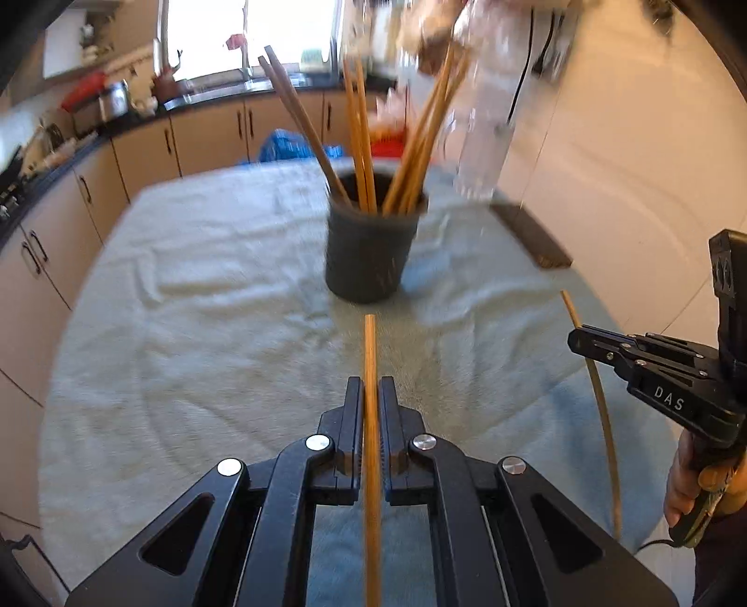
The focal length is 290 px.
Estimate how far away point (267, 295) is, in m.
0.259
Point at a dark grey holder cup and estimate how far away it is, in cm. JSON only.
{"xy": [367, 247], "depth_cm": 21.7}
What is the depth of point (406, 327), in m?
0.255
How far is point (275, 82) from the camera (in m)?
0.120
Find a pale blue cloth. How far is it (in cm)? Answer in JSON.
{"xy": [208, 342], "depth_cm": 21.7}
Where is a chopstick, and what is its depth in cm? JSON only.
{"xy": [278, 76], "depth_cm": 11.8}
